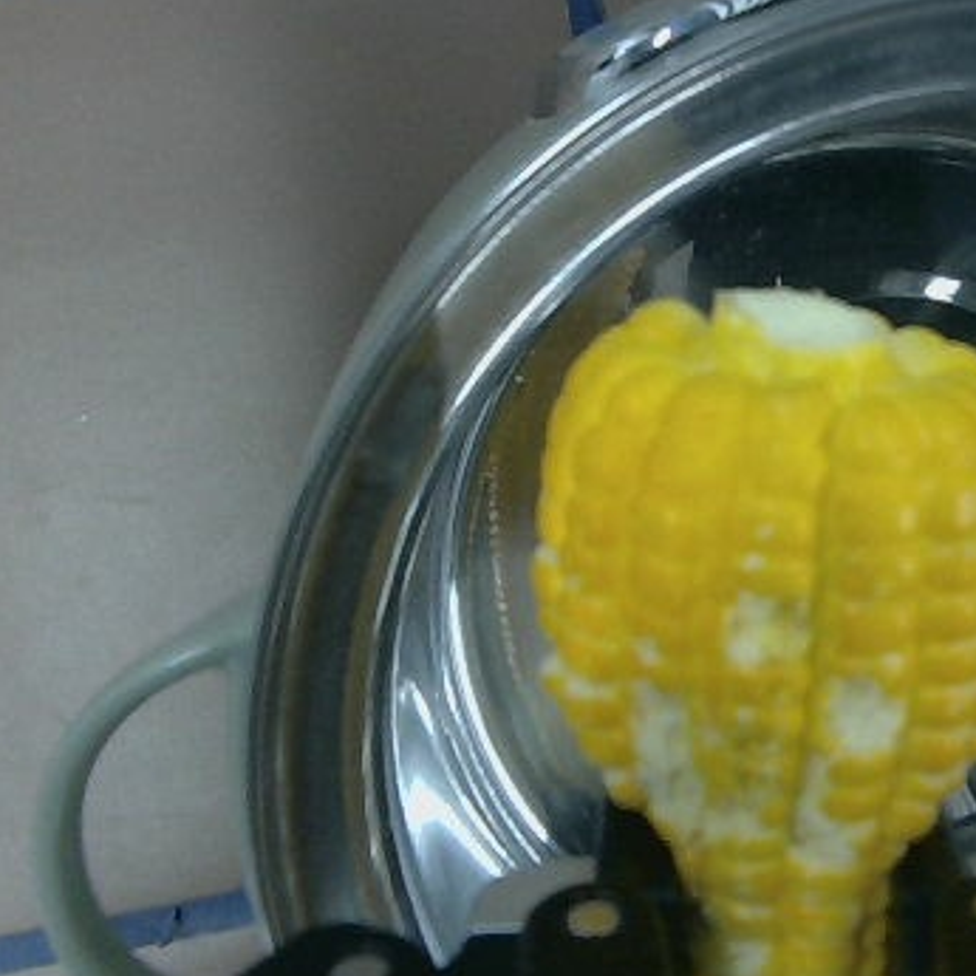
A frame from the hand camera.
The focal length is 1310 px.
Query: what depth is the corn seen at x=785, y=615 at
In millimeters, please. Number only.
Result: 127
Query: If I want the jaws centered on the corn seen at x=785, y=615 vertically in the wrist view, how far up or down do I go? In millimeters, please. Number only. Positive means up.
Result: +34
